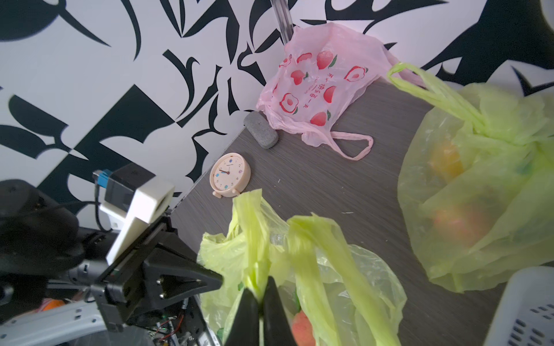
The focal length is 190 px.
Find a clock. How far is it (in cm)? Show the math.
Location: (229, 174)
Edges: (228, 153), (232, 196)
Size in pixels = √((232 − 228)² + (196 − 153)²) = 43 px
Actual size ≈ 13.1 cm
Distance = focal length × actual size ÷ size in pixels = 190 × 13.1 ÷ 43 = 57.9 cm
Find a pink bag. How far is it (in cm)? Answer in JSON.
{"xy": [337, 59], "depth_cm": 55.7}
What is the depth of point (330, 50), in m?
0.56
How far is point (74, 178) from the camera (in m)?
0.49
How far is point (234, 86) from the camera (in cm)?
65.2
